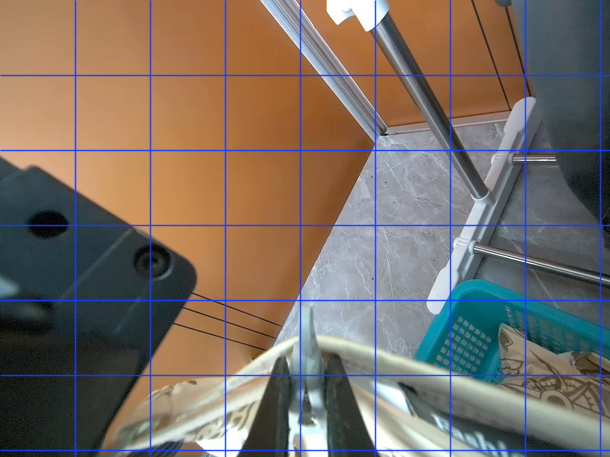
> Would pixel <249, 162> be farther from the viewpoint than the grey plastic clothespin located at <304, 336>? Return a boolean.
true
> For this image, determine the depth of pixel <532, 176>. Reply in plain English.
Measured from the camera, pixel <532, 176> is 0.421 m away.
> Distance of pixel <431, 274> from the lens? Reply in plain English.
The z-distance from the camera to pixel <431, 274> is 0.471 m.
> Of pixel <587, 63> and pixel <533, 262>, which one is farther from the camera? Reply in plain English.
Measured from the camera, the farther of pixel <533, 262> and pixel <587, 63> is pixel <533, 262>.
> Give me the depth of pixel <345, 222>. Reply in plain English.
In this image, the depth of pixel <345, 222> is roughly 0.700 m.
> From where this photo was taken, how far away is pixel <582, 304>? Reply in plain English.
The distance from the camera to pixel <582, 304> comes out to 0.316 m.
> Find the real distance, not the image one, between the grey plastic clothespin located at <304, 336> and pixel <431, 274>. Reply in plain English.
Taking depth into account, the grey plastic clothespin located at <304, 336> and pixel <431, 274> are 0.449 m apart.
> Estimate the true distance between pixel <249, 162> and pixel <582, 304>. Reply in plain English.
The 3D distance between pixel <249, 162> and pixel <582, 304> comes to 0.610 m.
